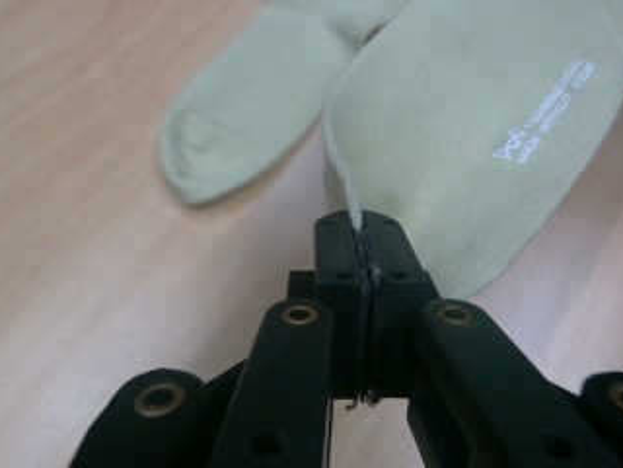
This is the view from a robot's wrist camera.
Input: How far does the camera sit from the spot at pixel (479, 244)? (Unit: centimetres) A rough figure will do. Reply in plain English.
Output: In this image, the depth of the spot at pixel (479, 244) is roughly 11 cm.
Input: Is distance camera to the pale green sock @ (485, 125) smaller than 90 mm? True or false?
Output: False.
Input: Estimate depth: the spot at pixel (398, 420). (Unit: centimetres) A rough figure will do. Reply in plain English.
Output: Looking through the camera, the spot at pixel (398, 420) is about 17 cm away.
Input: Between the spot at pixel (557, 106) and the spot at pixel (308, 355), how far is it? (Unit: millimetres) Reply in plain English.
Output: Taking depth into account, the spot at pixel (308, 355) and the spot at pixel (557, 106) are 105 mm apart.
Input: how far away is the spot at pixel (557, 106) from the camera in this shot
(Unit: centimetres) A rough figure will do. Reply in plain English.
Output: Relative to the camera, the spot at pixel (557, 106) sits at a depth of 12 cm.
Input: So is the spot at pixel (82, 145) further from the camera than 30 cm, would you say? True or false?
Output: False.
